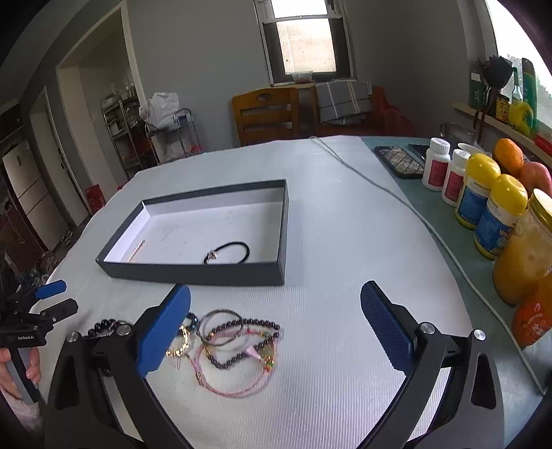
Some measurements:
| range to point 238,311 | 21.0 centimeters |
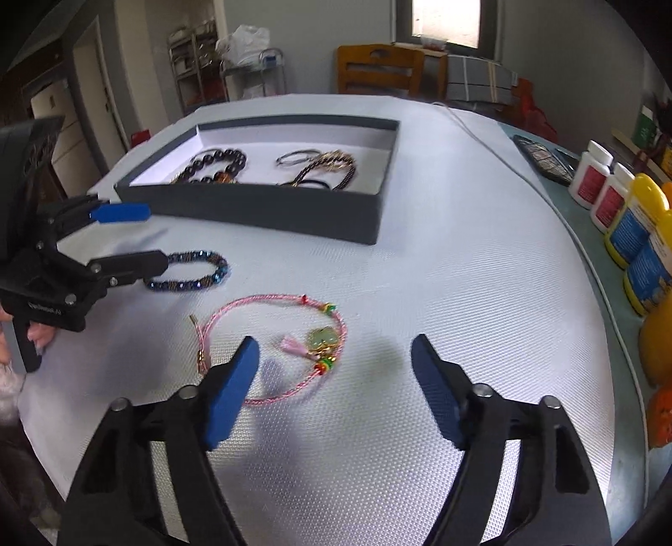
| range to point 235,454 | 9.6 centimeters |
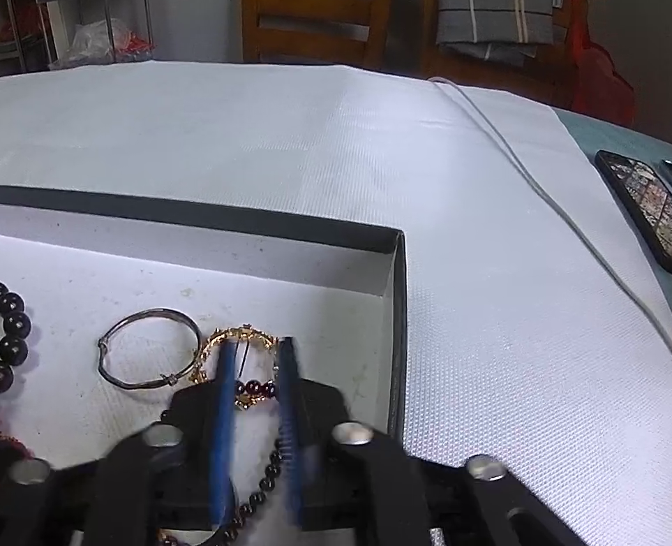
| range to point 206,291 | 20.2 centimeters |
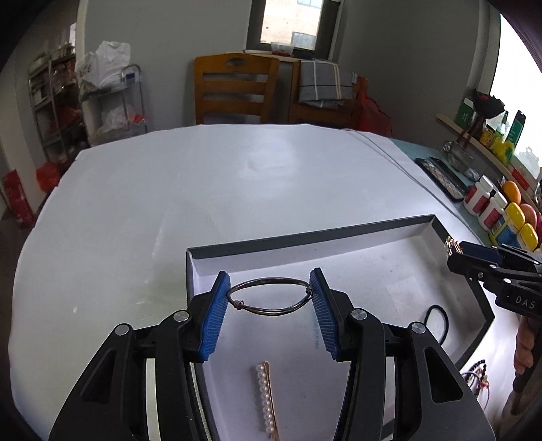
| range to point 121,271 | 16.2 centimeters |
